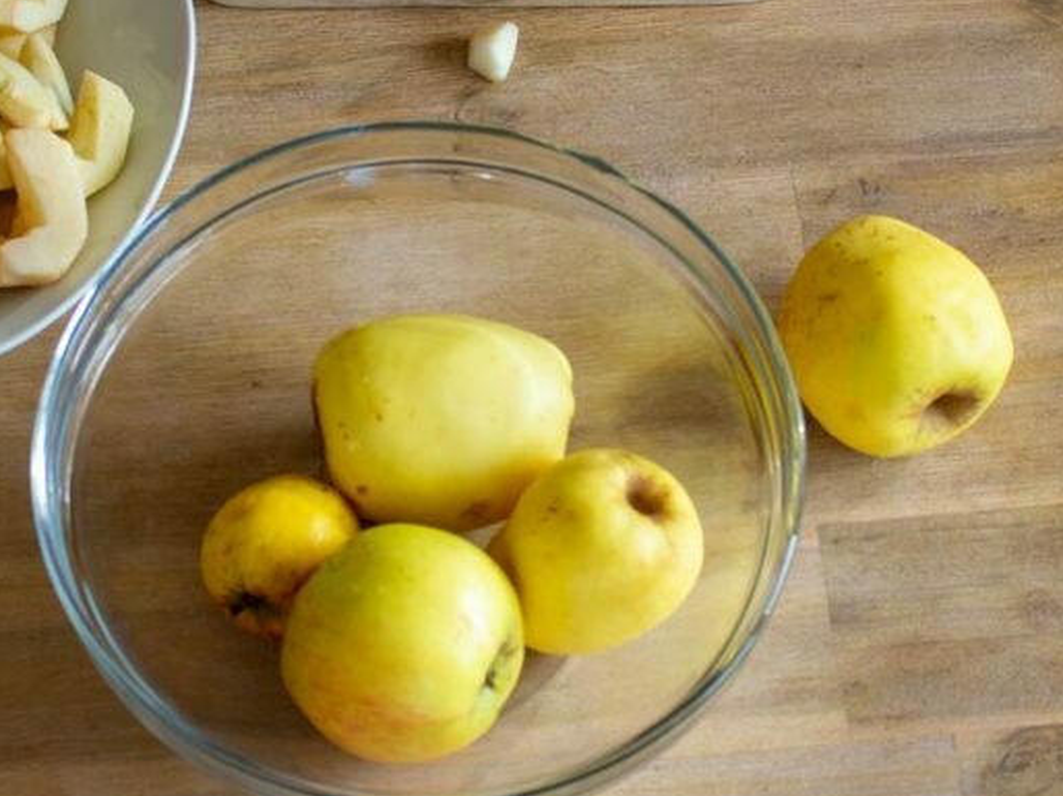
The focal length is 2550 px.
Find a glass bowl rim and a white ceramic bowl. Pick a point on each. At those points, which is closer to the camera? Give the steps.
Glass bowl rim: pixel (257, 774), depth ≈ 77.2 cm
White ceramic bowl: pixel (96, 34), depth ≈ 93.4 cm
Compare the depths: 77.2 < 93.4
Answer: glass bowl rim
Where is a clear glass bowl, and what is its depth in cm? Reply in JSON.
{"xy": [243, 416], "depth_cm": 88.6}
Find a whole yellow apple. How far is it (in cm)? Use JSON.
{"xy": [439, 416], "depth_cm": 80.4}
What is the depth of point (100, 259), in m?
0.886
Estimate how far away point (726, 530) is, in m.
0.843
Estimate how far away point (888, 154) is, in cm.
93.8
